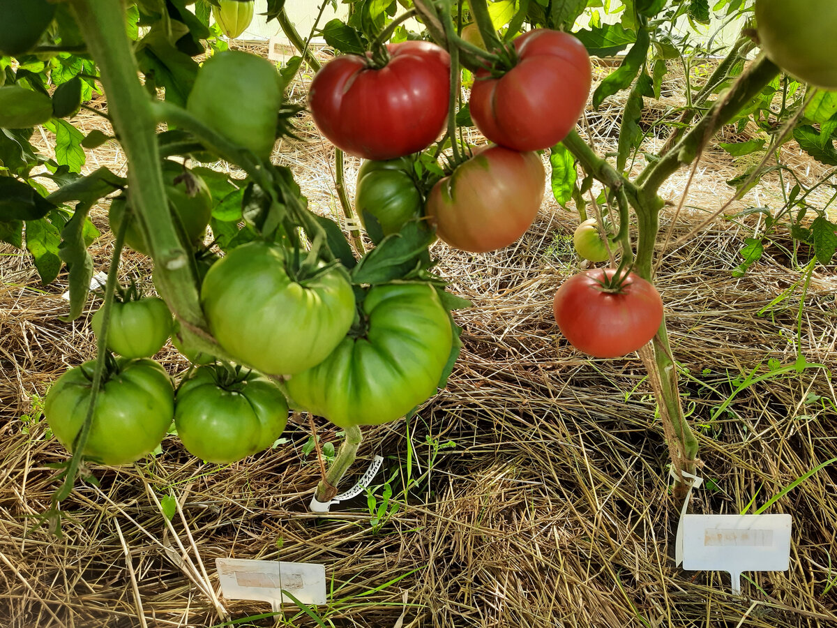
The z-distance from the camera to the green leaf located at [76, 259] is 541 millimeters.
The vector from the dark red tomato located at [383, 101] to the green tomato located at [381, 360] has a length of 174 millimeters.
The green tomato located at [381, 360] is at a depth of 498 millimeters.
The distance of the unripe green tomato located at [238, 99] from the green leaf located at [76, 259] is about 181 millimeters.
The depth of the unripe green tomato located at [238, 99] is 447 millimeters.
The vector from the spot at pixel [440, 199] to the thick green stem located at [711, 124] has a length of 215 millimeters.
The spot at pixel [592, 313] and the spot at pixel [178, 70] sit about 406 millimeters from each other.
